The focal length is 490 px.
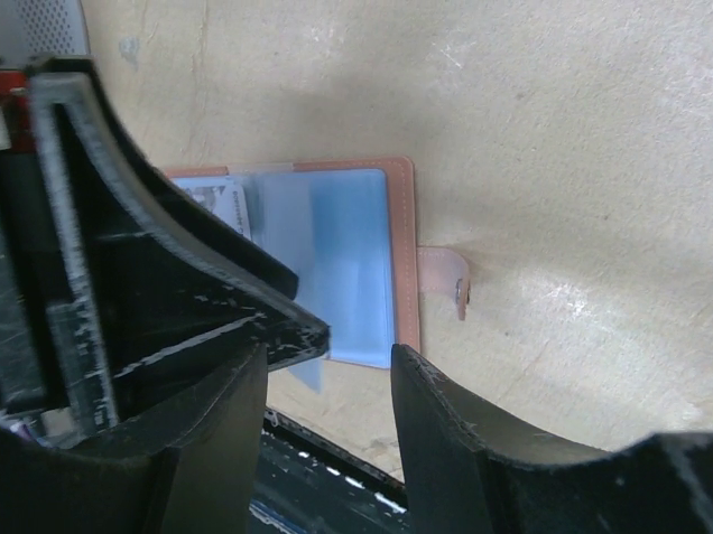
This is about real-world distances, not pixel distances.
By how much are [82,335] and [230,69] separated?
16.1cm

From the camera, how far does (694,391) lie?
0.629ft

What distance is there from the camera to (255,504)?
317 mm

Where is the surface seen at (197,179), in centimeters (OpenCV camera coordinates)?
(-8.7, -4.8, 26.3)

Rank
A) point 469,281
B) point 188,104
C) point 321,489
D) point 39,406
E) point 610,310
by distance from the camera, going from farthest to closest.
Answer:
point 321,489 → point 188,104 → point 469,281 → point 610,310 → point 39,406

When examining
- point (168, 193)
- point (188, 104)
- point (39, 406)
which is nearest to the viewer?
point (39, 406)

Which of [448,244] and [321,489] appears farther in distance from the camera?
[321,489]

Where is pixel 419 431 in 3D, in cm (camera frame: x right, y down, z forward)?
(1.2, 3.3, 9.6)

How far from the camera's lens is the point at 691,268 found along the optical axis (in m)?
0.181

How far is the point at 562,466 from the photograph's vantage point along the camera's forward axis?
42 millimetres

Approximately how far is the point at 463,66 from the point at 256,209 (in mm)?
120

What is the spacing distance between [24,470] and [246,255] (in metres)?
0.165

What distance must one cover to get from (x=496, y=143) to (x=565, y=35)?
0.043 meters

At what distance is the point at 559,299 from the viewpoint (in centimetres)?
20.4

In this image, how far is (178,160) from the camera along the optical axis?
27.0 centimetres

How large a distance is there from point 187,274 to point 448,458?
0.099 m

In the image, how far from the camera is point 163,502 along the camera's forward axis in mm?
55

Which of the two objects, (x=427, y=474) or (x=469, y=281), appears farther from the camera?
(x=469, y=281)

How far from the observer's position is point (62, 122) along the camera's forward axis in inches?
4.32

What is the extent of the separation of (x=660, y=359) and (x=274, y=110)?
199 millimetres

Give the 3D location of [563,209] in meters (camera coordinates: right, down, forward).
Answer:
(0.080, -0.022, 0.193)

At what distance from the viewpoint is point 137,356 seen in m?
0.146

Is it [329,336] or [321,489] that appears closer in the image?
[329,336]
